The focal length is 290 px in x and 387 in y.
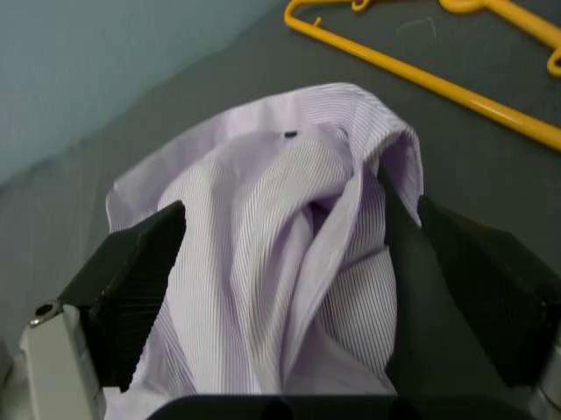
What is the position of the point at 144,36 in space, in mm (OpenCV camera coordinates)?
(-257, -253, 549)

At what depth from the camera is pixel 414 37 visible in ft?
1.058

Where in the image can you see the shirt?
(263, 280)

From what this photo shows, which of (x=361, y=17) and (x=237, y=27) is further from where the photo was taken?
(x=237, y=27)

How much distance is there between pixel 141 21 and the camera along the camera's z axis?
53.2 cm

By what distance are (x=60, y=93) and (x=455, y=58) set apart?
0.739 m

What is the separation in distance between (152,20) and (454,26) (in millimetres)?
495

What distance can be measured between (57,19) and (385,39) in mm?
578

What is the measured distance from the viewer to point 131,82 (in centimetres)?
61.2

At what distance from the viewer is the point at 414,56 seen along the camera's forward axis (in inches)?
12.35

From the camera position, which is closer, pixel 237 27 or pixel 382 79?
pixel 382 79

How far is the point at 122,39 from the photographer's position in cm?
55.1

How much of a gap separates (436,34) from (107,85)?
62.5cm

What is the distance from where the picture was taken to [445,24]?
31.3cm

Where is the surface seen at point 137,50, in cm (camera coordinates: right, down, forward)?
(-27.8, -24.0, 56.6)

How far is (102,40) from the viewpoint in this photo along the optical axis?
0.551m

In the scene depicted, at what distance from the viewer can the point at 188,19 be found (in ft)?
1.751
